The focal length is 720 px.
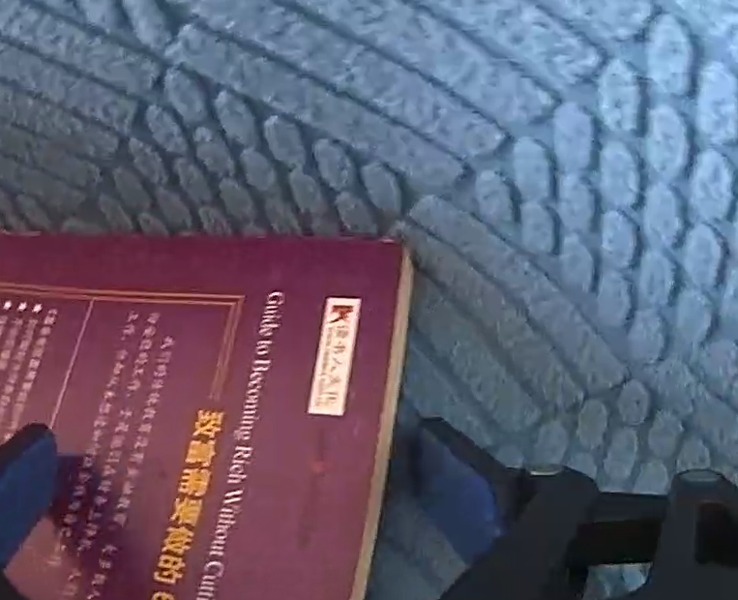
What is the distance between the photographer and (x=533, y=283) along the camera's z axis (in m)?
0.12

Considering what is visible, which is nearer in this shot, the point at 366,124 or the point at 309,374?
the point at 366,124

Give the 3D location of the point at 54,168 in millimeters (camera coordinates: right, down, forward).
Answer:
(-61, -26, 131)

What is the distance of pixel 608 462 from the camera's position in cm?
13.7

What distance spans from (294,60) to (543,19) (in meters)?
0.04

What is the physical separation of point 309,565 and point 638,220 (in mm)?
81

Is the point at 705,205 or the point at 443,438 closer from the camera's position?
the point at 705,205

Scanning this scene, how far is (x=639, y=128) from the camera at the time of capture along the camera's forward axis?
101 millimetres

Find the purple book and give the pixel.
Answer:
(127, 406)

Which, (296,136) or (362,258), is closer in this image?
(296,136)

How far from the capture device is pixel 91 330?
14.6cm

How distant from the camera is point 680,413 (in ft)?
0.42

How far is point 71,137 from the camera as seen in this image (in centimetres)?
12.5

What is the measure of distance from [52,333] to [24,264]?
0.064ft

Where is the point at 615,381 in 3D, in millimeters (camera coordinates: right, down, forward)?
(47, 15, 129)

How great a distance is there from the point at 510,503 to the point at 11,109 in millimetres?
111

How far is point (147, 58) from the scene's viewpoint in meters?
0.11

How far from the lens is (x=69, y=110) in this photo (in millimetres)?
120
